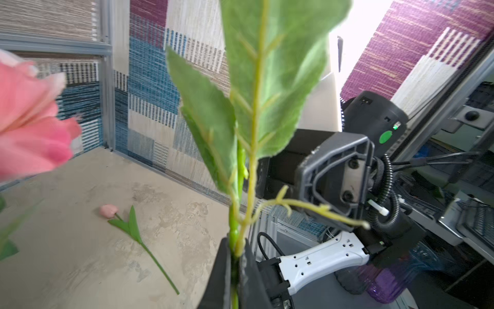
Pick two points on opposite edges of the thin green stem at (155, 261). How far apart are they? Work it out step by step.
True span ≈ 16.5 cm
Edges: (142, 242), (179, 294)
Span in the image = √((179 − 142)² + (294 − 242)²) = 64 px
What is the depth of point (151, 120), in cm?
70.6
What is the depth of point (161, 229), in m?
0.546
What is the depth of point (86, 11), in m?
0.529
